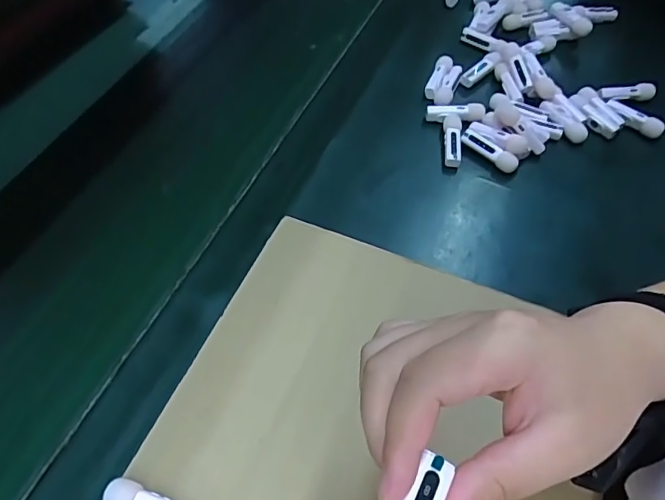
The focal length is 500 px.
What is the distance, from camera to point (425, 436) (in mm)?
174

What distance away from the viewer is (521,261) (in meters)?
0.456

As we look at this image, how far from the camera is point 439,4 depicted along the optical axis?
2.223 ft

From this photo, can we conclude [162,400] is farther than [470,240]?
No

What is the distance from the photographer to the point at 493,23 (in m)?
0.626

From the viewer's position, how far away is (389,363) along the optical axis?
0.197m

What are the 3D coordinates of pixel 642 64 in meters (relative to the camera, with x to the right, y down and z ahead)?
(0.425, -0.254, 0.686)

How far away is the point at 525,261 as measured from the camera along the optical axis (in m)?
0.456

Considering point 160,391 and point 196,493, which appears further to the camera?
point 160,391

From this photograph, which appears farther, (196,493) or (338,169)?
(338,169)

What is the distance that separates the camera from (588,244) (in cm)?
46.7

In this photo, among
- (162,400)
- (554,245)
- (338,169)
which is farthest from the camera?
(338,169)

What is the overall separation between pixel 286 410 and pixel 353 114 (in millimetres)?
340

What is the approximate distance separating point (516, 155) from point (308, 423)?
1.115ft

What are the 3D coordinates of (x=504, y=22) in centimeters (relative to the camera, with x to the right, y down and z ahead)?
(22.3, -29.5, 64.9)

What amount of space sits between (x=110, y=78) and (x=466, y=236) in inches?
25.35

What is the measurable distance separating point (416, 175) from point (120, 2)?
55.9cm

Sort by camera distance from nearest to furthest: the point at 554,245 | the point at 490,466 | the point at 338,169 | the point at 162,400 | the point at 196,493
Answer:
the point at 490,466 < the point at 196,493 < the point at 162,400 < the point at 554,245 < the point at 338,169

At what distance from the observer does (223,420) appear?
36.0cm

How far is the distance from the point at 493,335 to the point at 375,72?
49.4 centimetres

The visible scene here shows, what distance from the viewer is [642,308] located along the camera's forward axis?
244 mm

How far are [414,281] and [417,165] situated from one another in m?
0.159

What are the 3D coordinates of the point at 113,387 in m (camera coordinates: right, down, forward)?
(-0.173, 0.109, 0.395)
